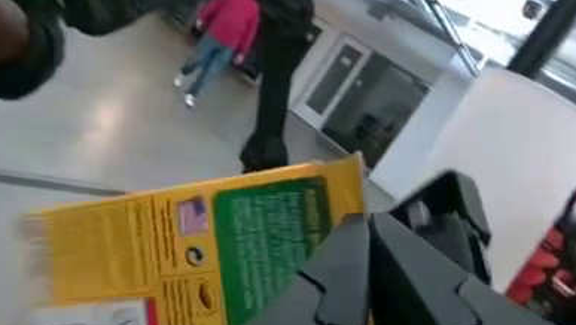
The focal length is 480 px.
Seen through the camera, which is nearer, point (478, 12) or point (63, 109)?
point (63, 109)

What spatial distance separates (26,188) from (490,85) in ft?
7.78

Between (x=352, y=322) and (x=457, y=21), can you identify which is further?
(x=457, y=21)

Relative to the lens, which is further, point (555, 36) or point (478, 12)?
point (478, 12)

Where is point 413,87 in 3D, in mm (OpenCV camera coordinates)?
(1331, -798, 5023)

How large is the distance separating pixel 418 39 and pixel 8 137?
3952 mm

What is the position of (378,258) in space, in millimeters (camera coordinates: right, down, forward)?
(17, 17, 87)

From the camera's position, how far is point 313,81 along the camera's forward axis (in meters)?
5.39

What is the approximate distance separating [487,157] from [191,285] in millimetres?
432

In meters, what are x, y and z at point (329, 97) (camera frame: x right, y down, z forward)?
(0.469, -0.718, 5.308)

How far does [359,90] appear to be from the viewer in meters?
5.21

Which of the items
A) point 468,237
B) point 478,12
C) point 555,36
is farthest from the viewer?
point 478,12

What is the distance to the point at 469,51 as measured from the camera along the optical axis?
15.661 feet

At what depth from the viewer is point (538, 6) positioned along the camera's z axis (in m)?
3.98

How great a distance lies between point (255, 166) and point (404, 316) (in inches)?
29.36

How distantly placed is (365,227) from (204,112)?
5.17 metres

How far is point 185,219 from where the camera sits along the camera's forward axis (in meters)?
0.15

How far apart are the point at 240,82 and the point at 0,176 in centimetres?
354.1

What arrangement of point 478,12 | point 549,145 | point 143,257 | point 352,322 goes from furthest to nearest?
point 478,12, point 549,145, point 143,257, point 352,322

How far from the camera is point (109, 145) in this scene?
3.33 meters

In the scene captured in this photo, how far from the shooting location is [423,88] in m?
4.99

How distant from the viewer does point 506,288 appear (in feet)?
1.73

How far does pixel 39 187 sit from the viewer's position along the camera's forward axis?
243.9 cm
